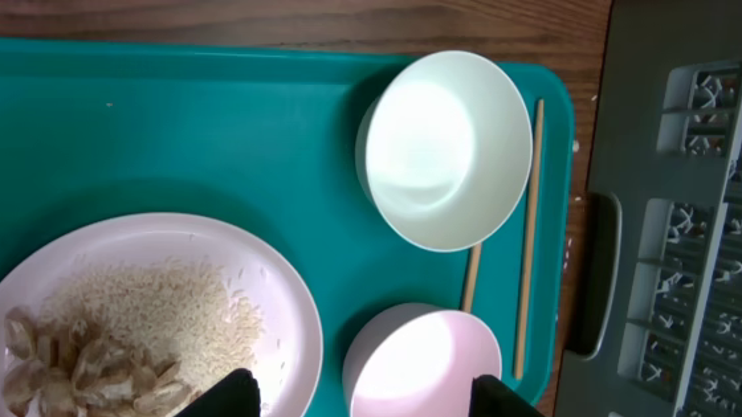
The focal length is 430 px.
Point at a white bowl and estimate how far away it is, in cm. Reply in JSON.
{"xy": [445, 133], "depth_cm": 30.1}
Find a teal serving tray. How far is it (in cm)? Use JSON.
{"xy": [97, 131], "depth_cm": 22.3}
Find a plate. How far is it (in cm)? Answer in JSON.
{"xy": [145, 238], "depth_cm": 23.5}
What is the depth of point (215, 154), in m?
0.248
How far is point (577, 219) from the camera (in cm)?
38.1
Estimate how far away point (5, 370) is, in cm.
22.1
